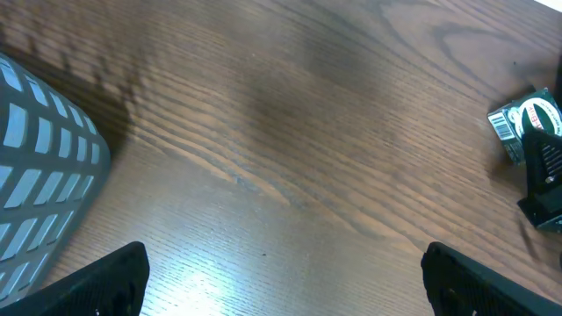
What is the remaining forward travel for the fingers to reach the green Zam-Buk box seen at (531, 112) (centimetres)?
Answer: 22.3 centimetres
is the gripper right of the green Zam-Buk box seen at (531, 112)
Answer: no
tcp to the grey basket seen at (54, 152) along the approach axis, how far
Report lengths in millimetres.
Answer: 92 millimetres
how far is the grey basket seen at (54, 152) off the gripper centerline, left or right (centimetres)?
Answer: 14.6 centimetres left
